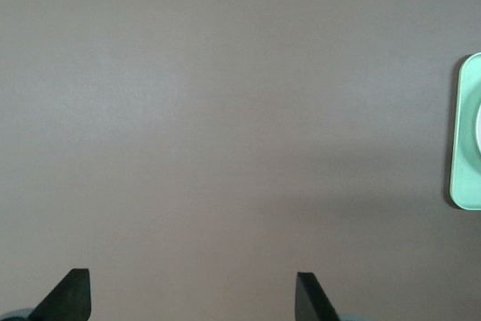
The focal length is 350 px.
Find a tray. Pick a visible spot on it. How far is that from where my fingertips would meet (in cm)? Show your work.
Where the fingertips would meet: pixel (193, 292), depth ≈ 16.4 cm
Tray: pixel (476, 185), depth ≈ 59.5 cm
Forward = object depth - fingertip depth = 59.5 - 16.4 = 43.1 cm
Right of the fingertips ≈ 45.9 cm
Down from the fingertips ≈ -1.9 cm
Total distance = √(forward² + right² + down²) = √(43.1² + 45.9² + (-1.9)²) = 63.0 cm
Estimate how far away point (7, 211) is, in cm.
63.9
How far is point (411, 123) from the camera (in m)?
0.596
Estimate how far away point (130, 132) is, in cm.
61.7
